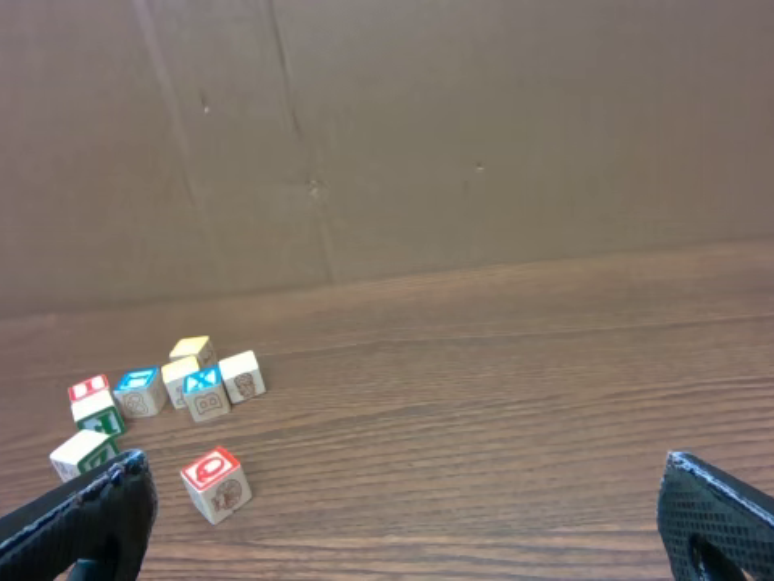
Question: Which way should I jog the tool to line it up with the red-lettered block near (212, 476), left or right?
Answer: Left

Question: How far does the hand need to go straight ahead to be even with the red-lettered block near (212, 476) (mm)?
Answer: Approximately 180 millimetres

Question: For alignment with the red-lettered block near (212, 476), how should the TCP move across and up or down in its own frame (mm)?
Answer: 123 millimetres to the left / 177 millimetres down

